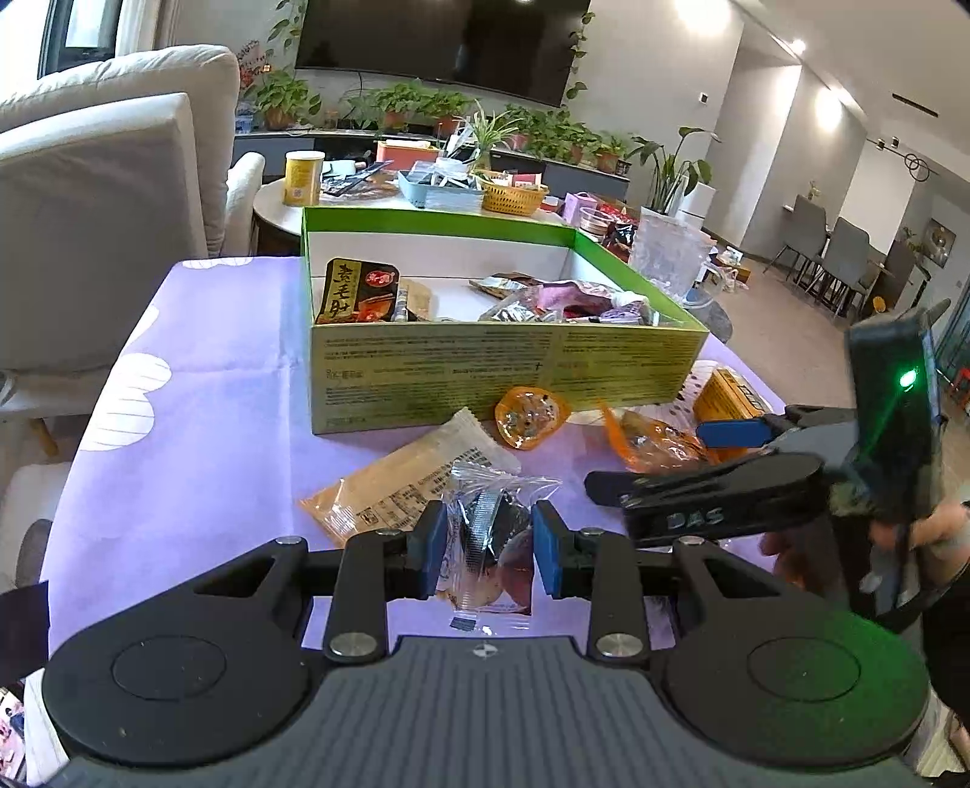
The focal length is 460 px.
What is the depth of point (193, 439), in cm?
21.0
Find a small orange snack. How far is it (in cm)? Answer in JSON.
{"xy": [530, 414], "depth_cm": 26.8}
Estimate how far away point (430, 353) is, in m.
0.231
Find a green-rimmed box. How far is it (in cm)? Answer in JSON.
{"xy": [375, 376], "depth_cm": 22.7}
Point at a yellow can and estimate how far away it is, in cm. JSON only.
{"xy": [304, 165], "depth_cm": 78.7}
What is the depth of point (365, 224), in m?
0.363
